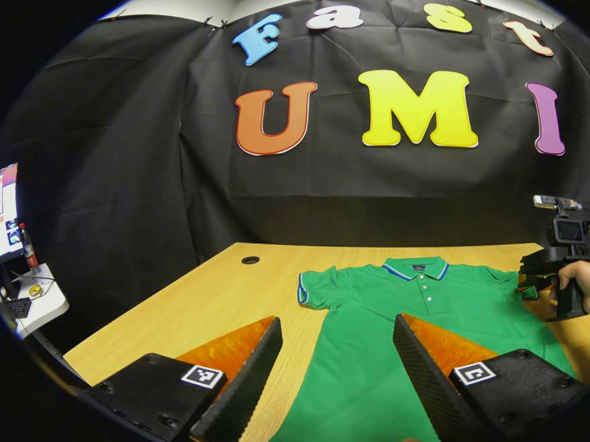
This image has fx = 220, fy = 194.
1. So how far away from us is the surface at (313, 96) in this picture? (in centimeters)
Along the camera's viewing axis, the surface at (313, 96) is 55.8 cm out.
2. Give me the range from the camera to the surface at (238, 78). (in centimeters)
The distance between the lens and the surface at (238, 78) is 61.9 cm.
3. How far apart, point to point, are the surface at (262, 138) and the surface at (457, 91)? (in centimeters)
Measured in 3D, the distance from the surface at (262, 138) to the surface at (457, 91) is 64.2 cm.
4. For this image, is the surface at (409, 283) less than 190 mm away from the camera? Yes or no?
No
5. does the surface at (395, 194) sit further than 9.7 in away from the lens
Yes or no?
Yes
